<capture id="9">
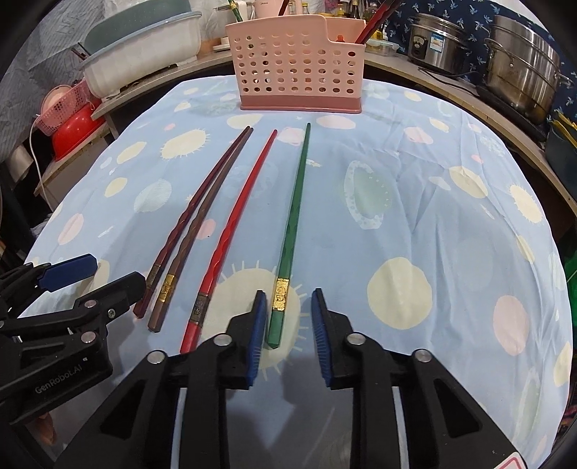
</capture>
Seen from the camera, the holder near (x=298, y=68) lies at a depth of 22.8 cm.
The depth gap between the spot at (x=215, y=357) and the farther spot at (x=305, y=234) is 8.5 cm.
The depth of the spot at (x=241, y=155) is 21.4 cm.
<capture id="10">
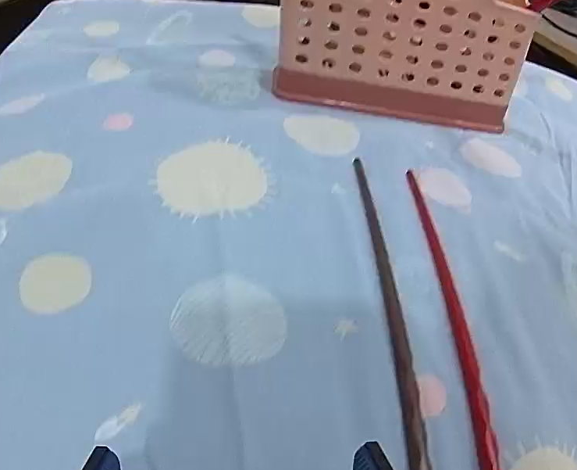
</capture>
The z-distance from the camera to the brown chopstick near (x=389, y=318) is 20.5 cm.
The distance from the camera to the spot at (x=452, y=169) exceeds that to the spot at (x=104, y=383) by 13.6 cm.
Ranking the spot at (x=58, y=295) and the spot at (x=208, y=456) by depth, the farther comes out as the spot at (x=58, y=295).
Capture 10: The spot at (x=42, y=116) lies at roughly 29.7 cm from the camera.
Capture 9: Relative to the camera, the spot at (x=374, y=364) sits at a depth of 6.2 cm.
